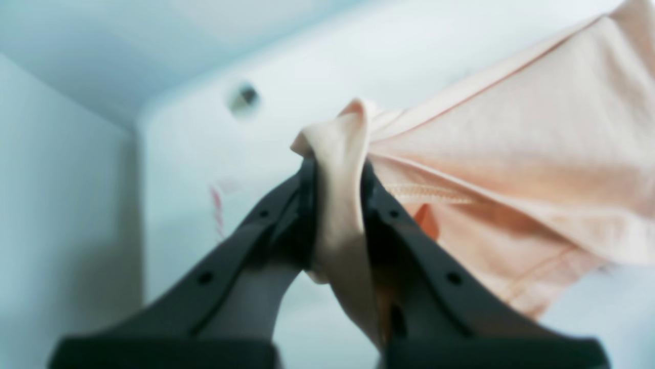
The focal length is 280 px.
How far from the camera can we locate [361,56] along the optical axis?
470mm

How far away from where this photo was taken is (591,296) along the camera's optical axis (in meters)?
0.28

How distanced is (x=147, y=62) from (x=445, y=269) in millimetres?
681

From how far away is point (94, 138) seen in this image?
0.62m

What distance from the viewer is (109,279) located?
571 millimetres

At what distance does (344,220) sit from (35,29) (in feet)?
2.25

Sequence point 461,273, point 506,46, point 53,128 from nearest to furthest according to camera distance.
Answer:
point 461,273 → point 506,46 → point 53,128

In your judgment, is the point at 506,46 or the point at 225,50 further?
the point at 225,50

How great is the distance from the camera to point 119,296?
57.5cm

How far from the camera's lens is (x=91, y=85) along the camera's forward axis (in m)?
0.57

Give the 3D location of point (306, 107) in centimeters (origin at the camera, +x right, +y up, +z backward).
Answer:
(-4.4, 13.4, -47.0)

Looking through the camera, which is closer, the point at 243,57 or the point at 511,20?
the point at 511,20

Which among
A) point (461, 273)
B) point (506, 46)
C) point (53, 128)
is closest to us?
point (461, 273)

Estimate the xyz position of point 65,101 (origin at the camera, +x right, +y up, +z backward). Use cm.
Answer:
(-56.4, 18.1, -57.7)

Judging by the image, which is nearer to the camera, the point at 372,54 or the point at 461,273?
the point at 461,273

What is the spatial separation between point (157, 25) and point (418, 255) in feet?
2.04

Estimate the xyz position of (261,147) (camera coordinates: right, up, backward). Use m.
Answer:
(-0.121, 0.067, -0.471)

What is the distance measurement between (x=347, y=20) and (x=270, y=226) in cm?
53.5

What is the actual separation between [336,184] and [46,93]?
0.75m

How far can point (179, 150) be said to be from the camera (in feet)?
1.71

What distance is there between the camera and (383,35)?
47.0 cm

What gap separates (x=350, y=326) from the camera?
34.3 cm

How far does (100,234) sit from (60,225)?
0.239 ft
